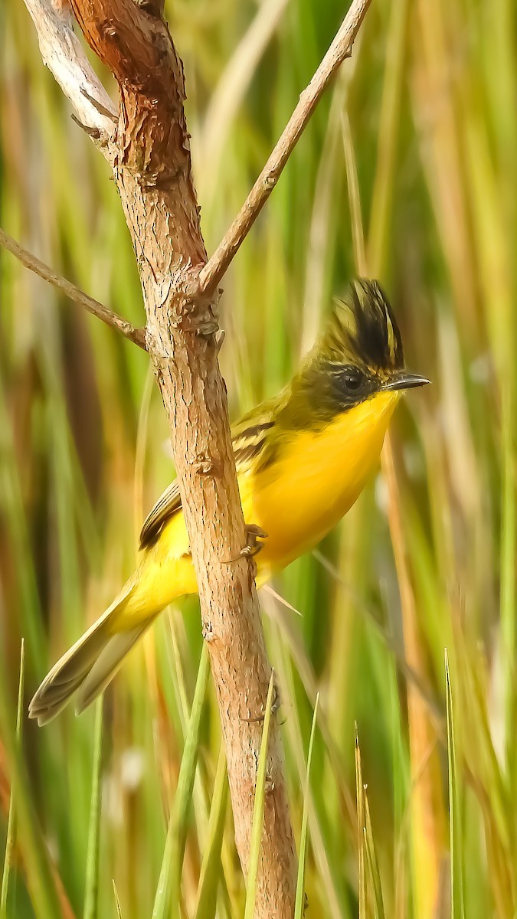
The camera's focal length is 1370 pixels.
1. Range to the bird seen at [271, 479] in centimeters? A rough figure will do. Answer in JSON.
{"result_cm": 27}
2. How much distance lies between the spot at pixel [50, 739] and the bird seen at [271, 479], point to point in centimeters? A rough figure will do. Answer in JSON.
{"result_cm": 10}
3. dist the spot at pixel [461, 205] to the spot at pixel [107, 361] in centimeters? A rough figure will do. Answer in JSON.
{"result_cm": 10}
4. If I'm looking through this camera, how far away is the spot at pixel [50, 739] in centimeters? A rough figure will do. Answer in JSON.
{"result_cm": 33}
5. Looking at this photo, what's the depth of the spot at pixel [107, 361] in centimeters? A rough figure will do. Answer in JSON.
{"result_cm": 34}
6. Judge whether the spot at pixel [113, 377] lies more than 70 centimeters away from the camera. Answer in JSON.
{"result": false}
